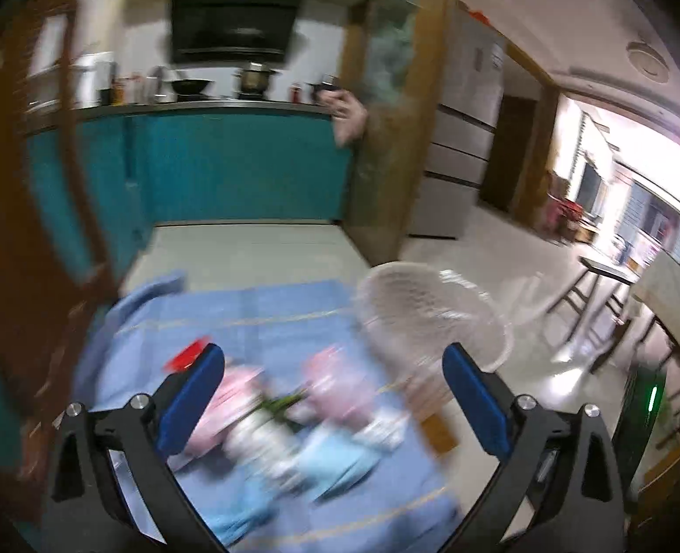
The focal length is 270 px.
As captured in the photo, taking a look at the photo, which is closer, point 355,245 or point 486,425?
point 486,425

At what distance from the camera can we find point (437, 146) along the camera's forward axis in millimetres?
1573

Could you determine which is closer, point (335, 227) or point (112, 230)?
point (112, 230)

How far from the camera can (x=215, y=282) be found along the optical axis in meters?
1.132

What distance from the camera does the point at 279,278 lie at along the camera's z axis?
1.247 m

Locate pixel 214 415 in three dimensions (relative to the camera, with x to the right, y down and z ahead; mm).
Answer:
(-110, 123, 197)

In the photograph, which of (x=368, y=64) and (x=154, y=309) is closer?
(x=154, y=309)

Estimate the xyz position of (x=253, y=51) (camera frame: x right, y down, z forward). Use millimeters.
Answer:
(-581, -1546, 1307)

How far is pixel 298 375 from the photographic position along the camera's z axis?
33.1 cm

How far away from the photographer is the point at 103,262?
300mm

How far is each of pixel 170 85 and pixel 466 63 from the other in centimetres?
191.6

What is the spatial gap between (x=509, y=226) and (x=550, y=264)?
99.7cm

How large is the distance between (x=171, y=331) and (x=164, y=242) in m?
1.267

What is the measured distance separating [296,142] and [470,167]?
1.268 meters

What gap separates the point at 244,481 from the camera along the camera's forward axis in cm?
20.2

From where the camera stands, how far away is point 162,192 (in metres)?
1.322

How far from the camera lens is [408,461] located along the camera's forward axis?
0.798ft

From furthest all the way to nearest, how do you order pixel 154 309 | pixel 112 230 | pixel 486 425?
pixel 112 230, pixel 154 309, pixel 486 425

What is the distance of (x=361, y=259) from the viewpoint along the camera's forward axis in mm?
1536

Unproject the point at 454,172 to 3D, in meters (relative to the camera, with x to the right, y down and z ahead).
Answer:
(0.827, -0.741, 1.721)

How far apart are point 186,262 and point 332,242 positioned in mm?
862

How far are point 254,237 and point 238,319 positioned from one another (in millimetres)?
1233

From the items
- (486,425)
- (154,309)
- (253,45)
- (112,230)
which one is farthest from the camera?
(253,45)
